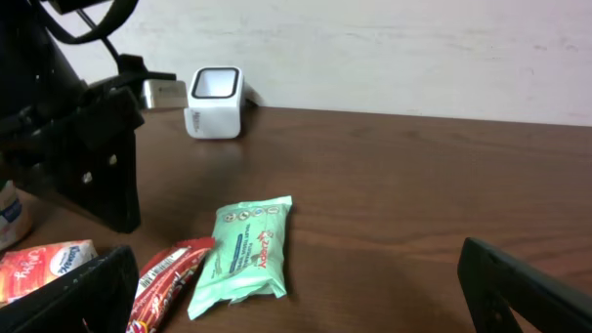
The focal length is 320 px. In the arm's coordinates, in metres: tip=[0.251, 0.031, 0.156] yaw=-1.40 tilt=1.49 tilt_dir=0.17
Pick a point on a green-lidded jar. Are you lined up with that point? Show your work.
Green-lidded jar: at (7, 217)
Going straight down, the gripper lands: below the image
Offset right in the image ≈ -0.291 m
Offset up in the image ≈ 0.176 m
Image right, in the arm's axes = (cos(yaw), sin(yaw)) = (cos(-1.40), sin(-1.40)) = (0.170, -0.985)
Image up, in the arm's axes = (-sin(yaw), cos(yaw)) = (0.985, 0.170)
Move = offset right * image right + offset up * image up = -0.291 * (0.170, -0.985) + 0.176 * (0.985, 0.170) = (0.124, 0.317) m
Goal = tip + move = (0.251, 0.031) + (0.124, 0.317) = (0.375, 0.348) m
Distance to move = sqrt(0.124^2 + 0.317^2) = 0.340 m
Lined up (within 0.02 m)? 0.340 >= 0.02, so no
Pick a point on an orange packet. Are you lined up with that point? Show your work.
Orange packet: at (33, 266)
Going straight down, the gripper lands: below the image
Offset right in the image ≈ -0.230 m
Offset up in the image ≈ 0.123 m
Image right, in the arm's axes = (cos(yaw), sin(yaw)) = (cos(-1.40), sin(-1.40)) = (0.170, -0.985)
Image up, in the arm's axes = (-sin(yaw), cos(yaw)) = (0.985, 0.170)
Move = offset right * image right + offset up * image up = -0.230 * (0.170, -0.985) + 0.123 * (0.985, 0.170) = (0.082, 0.247) m
Goal = tip + move = (0.251, 0.031) + (0.082, 0.247) = (0.333, 0.278) m
Distance to move = sqrt(0.082^2 + 0.247^2) = 0.260 m
Lined up (within 0.02 m)? 0.260 >= 0.02, so no
